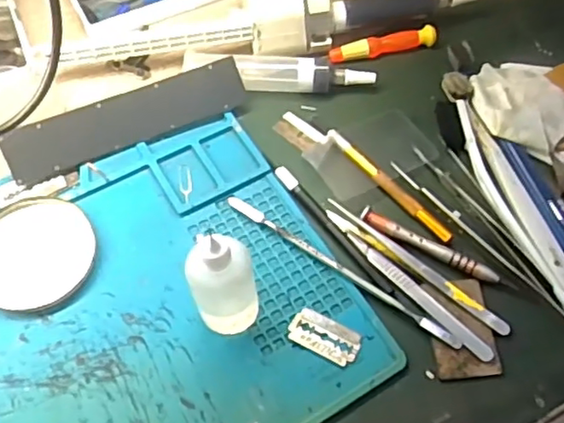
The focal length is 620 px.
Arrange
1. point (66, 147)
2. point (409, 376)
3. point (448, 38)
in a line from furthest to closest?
point (448, 38), point (66, 147), point (409, 376)

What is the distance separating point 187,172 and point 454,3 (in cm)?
25.0

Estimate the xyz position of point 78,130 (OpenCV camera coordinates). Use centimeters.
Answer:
(-13.8, -5.5, 43.1)

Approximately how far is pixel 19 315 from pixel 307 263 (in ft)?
0.579

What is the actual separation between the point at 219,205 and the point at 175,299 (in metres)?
0.071

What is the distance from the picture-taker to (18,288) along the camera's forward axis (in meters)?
0.387

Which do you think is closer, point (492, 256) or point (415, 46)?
point (492, 256)

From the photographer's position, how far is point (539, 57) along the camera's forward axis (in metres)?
0.494

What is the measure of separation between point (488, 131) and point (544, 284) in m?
0.123

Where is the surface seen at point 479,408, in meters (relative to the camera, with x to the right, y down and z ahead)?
(0.110, 0.110, 0.339)

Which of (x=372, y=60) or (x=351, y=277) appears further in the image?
(x=372, y=60)

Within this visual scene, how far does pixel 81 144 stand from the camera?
43.3 cm

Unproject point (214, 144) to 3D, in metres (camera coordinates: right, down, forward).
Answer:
(-0.047, -0.047, 0.443)

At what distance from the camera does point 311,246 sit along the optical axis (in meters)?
0.395

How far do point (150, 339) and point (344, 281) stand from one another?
121 millimetres

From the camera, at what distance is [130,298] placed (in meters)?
0.385

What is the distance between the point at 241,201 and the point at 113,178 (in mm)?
90

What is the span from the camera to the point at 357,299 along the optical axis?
37.7 centimetres

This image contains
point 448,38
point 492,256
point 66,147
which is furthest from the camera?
point 448,38

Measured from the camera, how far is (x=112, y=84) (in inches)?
18.95

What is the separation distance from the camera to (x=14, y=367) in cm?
36.6

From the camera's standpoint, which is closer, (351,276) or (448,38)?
(351,276)

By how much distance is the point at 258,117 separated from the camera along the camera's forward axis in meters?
0.459
